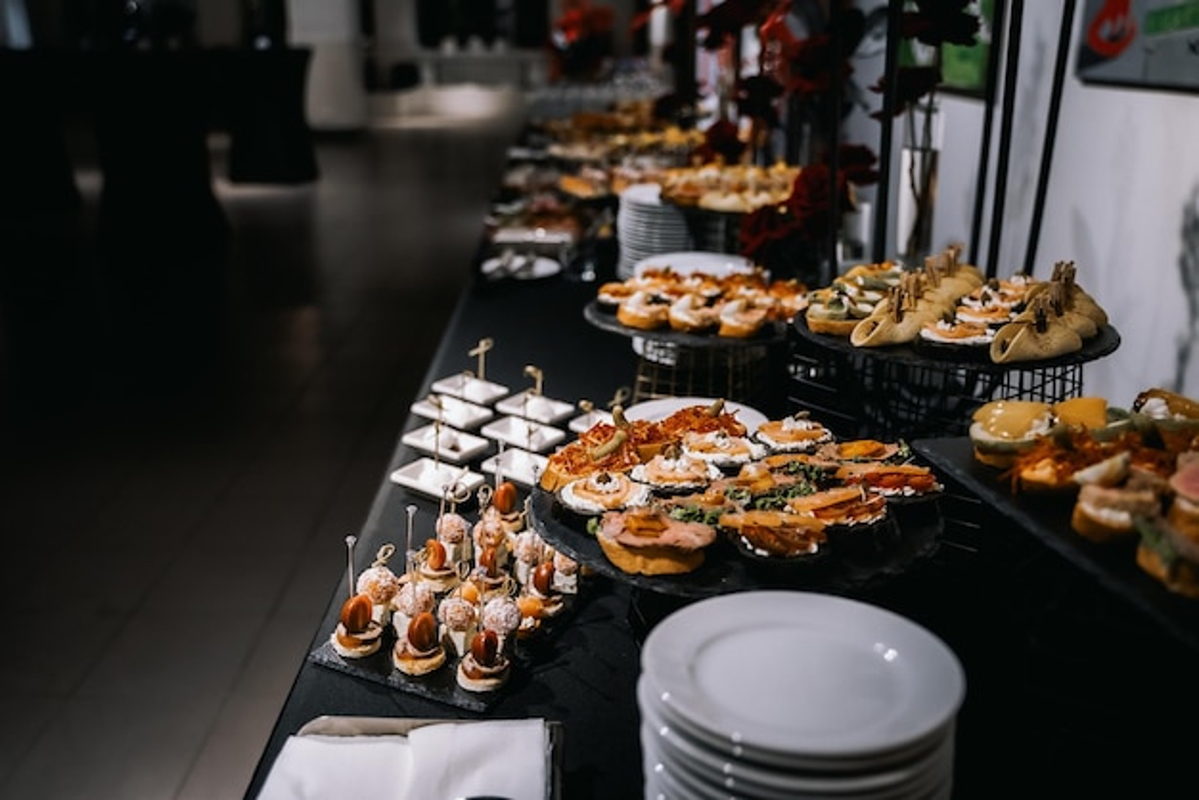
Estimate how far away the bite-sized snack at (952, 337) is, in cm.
150.3
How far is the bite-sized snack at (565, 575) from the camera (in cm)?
147.3
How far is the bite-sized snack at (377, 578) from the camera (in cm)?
137.1
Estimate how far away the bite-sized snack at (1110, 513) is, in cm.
101.4
